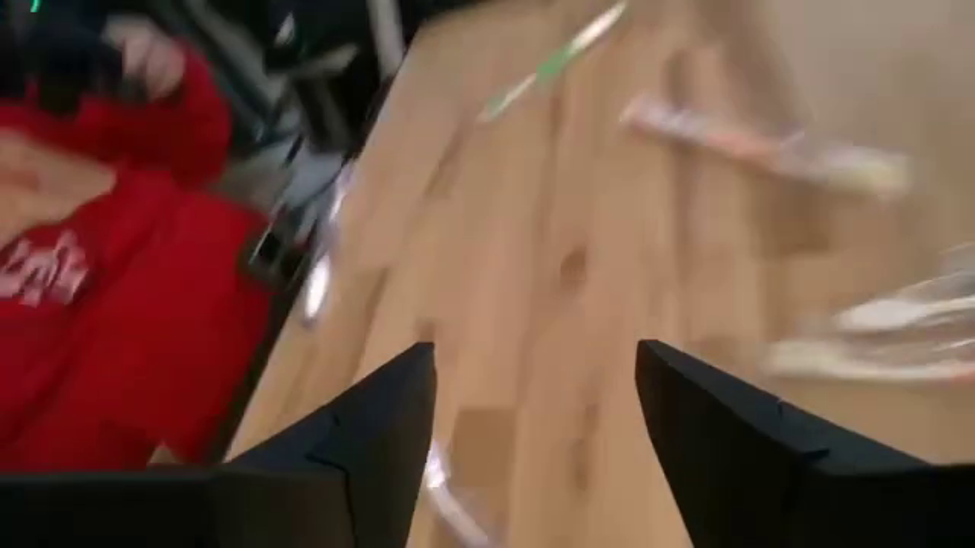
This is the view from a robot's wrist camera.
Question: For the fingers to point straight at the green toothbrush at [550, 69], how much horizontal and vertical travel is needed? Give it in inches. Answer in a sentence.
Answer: Aligning the claw with the green toothbrush at [550, 69] in the gripper's own frame takes 1.6 inches right and 2.9 inches up.

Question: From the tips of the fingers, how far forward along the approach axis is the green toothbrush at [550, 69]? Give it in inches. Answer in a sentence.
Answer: Projected onto the approach axis, the distance from the fingertips to the green toothbrush at [550, 69] comes to 16.8 inches.

